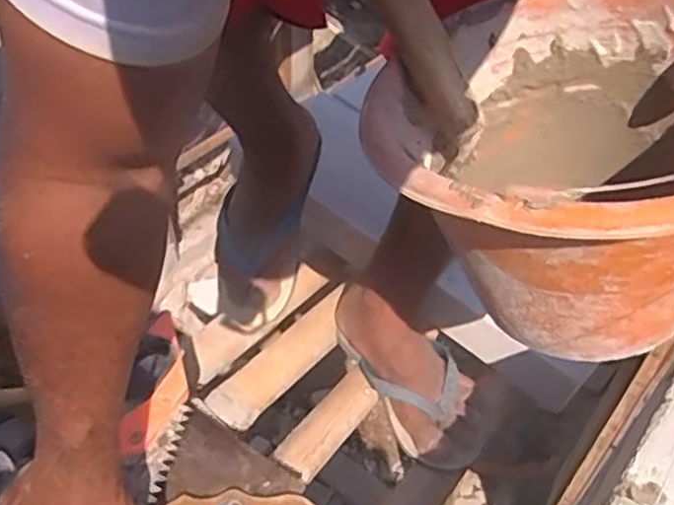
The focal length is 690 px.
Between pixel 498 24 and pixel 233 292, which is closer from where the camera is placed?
pixel 498 24

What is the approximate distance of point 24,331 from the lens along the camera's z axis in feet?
1.266

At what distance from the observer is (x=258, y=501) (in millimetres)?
701

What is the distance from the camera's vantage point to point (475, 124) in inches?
17.43

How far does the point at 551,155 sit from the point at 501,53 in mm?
91

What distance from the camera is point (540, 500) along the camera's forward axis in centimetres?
270.2

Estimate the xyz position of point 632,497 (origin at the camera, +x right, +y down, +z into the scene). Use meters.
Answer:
(0.198, 0.165, 0.447)

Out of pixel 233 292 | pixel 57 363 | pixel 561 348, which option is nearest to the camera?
pixel 57 363

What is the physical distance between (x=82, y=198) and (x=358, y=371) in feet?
1.787

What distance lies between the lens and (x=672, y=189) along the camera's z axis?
306 mm

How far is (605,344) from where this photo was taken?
0.430 metres

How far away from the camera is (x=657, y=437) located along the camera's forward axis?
47.8 cm

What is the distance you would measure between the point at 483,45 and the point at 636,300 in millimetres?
213

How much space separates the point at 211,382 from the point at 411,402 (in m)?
0.253

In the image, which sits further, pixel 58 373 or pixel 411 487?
pixel 411 487

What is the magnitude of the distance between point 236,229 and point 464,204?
1.715 feet

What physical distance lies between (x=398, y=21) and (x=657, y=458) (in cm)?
34.5

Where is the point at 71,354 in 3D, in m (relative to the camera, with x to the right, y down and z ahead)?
(-0.151, 0.059, 0.404)

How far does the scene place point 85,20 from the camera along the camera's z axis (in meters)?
0.277

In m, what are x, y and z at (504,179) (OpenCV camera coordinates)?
(0.134, -0.059, 0.546)

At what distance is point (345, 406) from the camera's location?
0.817 meters

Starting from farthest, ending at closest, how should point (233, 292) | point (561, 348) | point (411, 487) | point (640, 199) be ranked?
point (233, 292), point (411, 487), point (561, 348), point (640, 199)
